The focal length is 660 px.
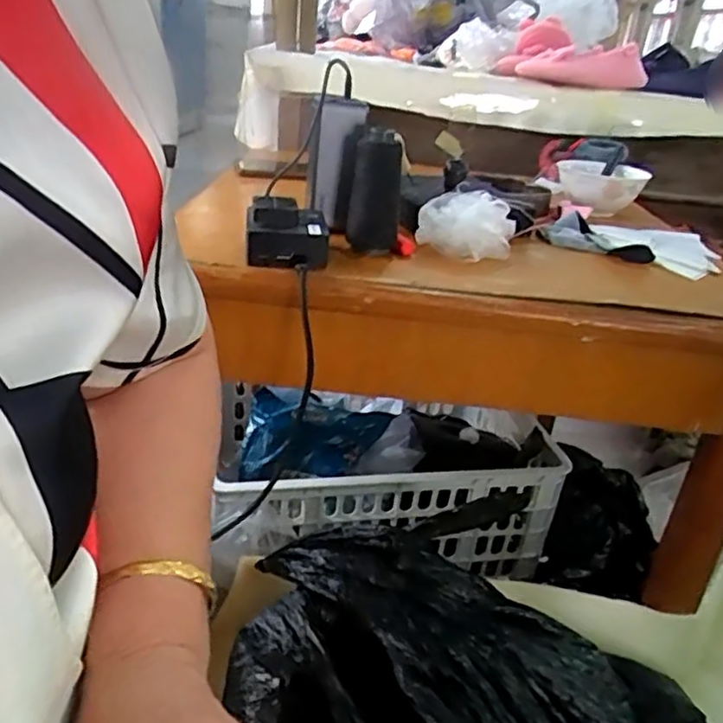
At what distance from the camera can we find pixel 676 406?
0.60 metres

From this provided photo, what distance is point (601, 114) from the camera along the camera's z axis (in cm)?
109.5

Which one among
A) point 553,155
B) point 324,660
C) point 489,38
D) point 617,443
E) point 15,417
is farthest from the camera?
point 617,443

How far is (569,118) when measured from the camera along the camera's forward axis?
3.491ft

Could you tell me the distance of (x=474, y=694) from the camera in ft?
2.05

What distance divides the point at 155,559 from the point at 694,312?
0.49 metres

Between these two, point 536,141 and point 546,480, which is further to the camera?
point 536,141

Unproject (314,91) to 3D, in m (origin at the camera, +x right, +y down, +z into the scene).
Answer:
(-0.079, -0.451, 1.106)

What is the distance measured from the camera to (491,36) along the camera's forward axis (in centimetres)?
120.0

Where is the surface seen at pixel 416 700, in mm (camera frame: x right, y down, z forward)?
(47, 291, 567)

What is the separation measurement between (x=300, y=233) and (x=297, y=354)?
0.11 metres

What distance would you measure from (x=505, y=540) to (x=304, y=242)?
567 mm

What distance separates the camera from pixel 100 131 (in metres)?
0.21

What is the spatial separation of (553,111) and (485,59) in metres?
0.23

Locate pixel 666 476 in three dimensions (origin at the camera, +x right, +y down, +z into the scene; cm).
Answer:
(54.3, 20.4, 117.9)

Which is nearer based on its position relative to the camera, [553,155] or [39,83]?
[39,83]

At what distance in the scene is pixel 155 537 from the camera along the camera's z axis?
0.32 meters

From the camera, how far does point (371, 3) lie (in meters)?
1.93

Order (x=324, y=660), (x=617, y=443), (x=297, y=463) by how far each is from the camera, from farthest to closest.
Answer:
(x=617, y=443) > (x=297, y=463) > (x=324, y=660)

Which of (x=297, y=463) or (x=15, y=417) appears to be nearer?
(x=15, y=417)

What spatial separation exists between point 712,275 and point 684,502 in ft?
0.80

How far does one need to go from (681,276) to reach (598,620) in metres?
0.40

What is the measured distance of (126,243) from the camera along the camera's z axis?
215 millimetres
